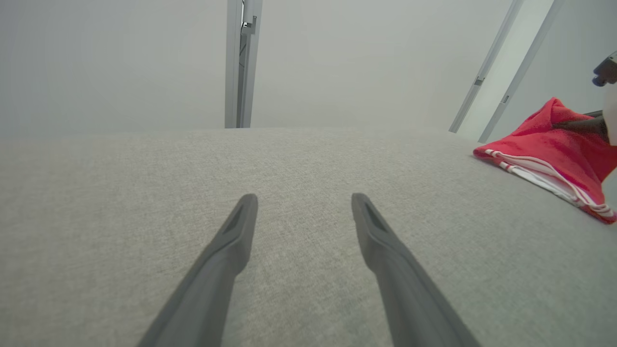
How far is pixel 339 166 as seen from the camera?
235mm

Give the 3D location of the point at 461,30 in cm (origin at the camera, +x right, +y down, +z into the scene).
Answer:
(56.2, -50.6, 84.8)

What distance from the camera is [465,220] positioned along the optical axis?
192 mm

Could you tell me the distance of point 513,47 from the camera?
3.309ft

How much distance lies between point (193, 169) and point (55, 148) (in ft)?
0.405

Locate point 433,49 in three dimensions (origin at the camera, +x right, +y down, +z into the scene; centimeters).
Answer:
(44.5, -42.3, 83.0)

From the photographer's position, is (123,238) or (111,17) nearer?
(123,238)

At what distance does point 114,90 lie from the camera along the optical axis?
1.484 ft

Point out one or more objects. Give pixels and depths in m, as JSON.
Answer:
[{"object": "garment", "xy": [544, 145], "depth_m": 0.335}]

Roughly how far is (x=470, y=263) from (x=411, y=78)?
847 millimetres

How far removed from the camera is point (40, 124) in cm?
41.8

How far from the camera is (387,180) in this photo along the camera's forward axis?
8.84 inches

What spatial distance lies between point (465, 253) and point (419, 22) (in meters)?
0.820

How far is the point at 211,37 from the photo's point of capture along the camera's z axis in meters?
0.491

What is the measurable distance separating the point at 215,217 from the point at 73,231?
6.9cm

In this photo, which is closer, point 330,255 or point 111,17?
point 330,255

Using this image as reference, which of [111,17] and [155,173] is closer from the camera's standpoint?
[155,173]

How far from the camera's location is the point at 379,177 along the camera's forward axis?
0.751 feet
